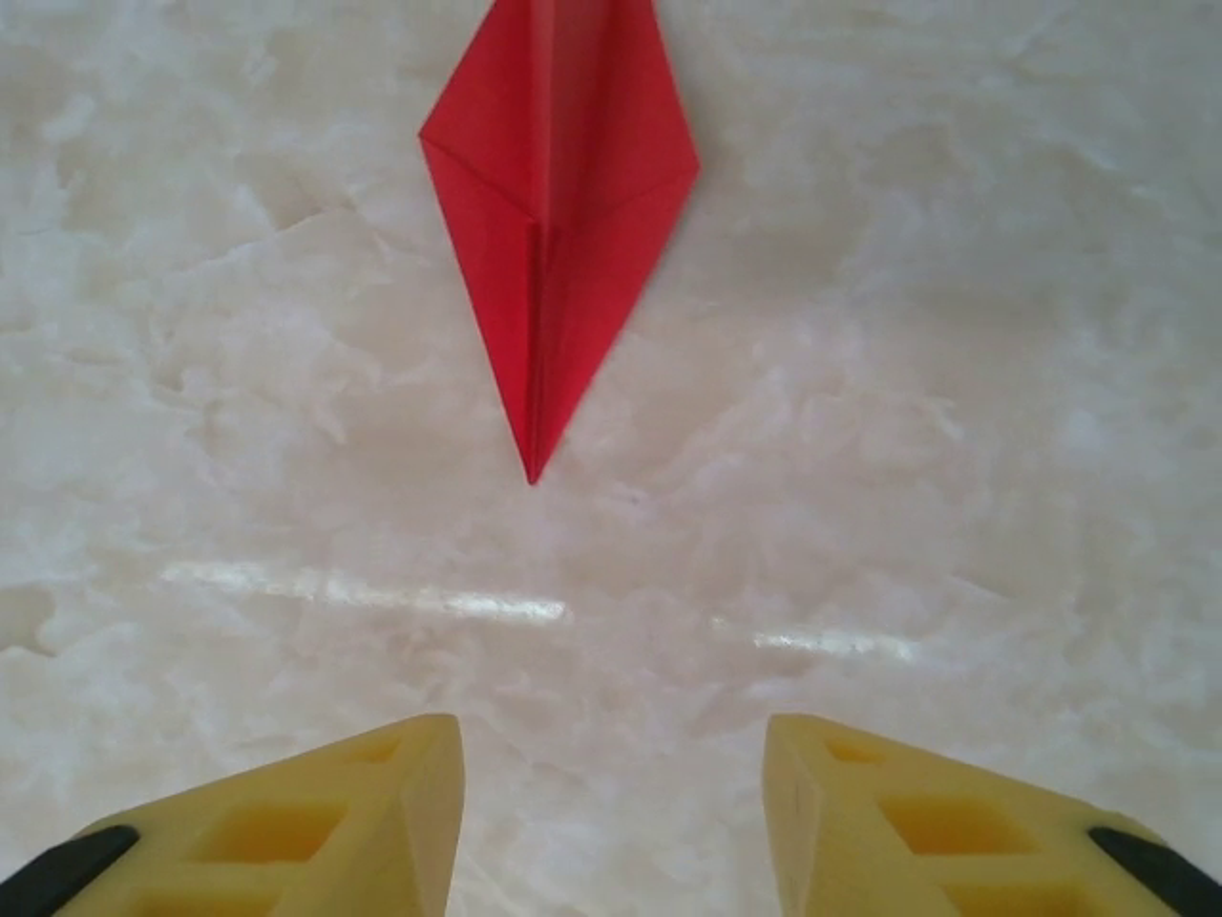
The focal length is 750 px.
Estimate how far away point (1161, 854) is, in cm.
6.0
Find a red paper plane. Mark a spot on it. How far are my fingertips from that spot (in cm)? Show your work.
Where the fingertips would meet: pixel (616, 750), depth ≈ 9.3 cm
Red paper plane: pixel (558, 138), depth ≈ 27.2 cm
Forward = object depth - fingertip depth = 27.2 - 9.3 = 17.9 cm
Right of the fingertips ≈ -2.0 cm
Down from the fingertips ≈ -15.4 cm
Total distance = √(forward² + right² + down²) = √(17.9² + (-2.0)² + (-15.4)²) = 23.7 cm
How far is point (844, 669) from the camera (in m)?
0.269
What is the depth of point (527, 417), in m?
0.278
